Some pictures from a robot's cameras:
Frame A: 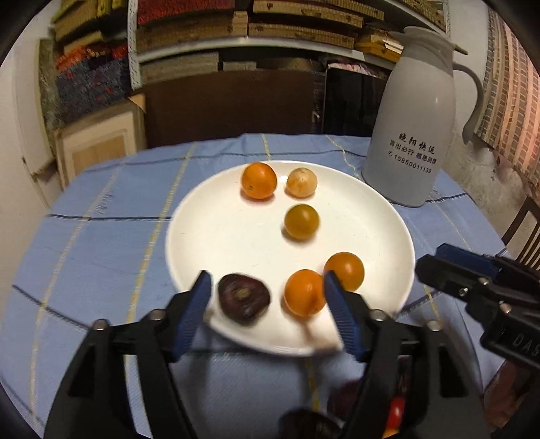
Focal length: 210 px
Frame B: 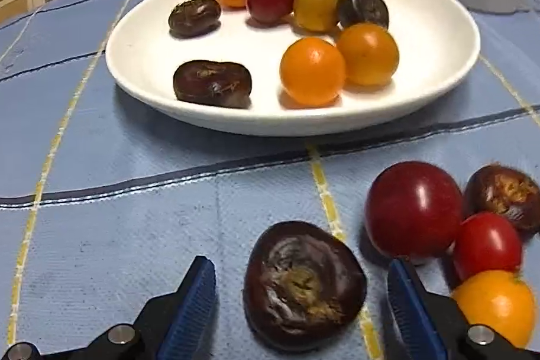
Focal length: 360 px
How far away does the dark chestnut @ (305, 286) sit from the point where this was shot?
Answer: 11.3 centimetres
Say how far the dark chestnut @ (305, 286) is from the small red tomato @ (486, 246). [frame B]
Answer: 6.7 centimetres
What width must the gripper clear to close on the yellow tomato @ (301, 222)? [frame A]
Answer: 3.6 centimetres
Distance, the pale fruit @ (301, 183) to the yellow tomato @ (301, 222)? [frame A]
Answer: 7.7 centimetres
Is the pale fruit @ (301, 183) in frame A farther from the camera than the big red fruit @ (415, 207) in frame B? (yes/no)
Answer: yes
